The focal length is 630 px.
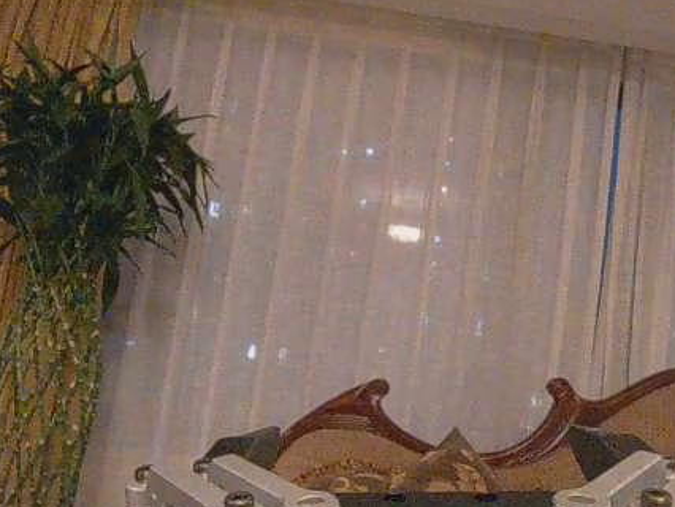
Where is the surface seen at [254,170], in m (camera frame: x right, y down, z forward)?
(-0.342, -0.344, 2.675)

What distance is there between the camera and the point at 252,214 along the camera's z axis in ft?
8.69

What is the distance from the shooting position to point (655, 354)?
97.77 inches

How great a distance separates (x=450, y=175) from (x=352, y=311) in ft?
2.30

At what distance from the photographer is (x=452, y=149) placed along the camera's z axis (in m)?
2.63

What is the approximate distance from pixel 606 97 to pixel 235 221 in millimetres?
1664

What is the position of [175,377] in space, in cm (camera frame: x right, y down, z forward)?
(-65.5, 50.6, 256.9)

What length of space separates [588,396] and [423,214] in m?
1.02

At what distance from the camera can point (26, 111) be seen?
5.962 ft

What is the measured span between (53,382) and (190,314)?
0.82 meters

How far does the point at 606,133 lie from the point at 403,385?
4.515 ft

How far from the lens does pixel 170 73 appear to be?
2755mm

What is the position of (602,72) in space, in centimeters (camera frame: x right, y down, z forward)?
(114.6, -78.5, 265.4)

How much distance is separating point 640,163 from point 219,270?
6.055ft

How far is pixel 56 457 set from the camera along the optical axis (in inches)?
72.94

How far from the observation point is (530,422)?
2435mm

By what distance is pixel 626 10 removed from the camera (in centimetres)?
219.3

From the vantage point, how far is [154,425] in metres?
2.54
